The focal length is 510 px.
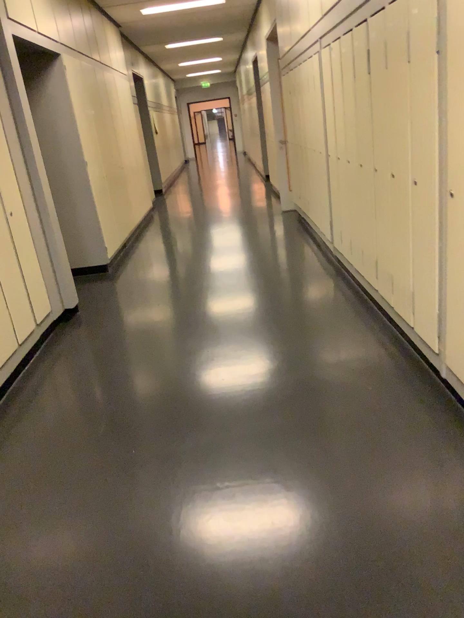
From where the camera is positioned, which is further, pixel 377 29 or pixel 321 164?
pixel 321 164

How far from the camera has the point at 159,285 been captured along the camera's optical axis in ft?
15.6

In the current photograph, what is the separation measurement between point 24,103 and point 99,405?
2.36 m

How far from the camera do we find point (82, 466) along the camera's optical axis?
230 centimetres

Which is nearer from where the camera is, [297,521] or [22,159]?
[297,521]

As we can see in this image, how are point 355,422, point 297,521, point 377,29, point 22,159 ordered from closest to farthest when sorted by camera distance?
point 297,521 → point 355,422 → point 377,29 → point 22,159

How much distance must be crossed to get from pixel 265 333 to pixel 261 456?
1307mm

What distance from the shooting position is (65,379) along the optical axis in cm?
312

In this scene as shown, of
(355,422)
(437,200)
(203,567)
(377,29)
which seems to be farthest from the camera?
(377,29)

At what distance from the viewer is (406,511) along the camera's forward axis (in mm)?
1796

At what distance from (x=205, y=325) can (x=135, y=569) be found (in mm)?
2098

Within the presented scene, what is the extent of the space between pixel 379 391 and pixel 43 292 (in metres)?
2.51

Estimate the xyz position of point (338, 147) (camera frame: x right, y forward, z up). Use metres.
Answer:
(0.80, 3.83, 1.16)

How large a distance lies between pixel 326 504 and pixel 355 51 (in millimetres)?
2604

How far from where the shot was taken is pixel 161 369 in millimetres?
3105

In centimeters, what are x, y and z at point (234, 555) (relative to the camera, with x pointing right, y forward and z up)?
(1, 172, -85)

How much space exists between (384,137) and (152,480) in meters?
2.10

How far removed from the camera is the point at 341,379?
2729mm

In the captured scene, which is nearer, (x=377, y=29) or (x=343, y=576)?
(x=343, y=576)

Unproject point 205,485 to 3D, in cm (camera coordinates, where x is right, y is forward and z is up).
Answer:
(-10, 207, -74)

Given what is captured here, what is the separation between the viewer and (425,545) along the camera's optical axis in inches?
65.1

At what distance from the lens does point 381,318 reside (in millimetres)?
3414

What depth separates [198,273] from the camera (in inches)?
195
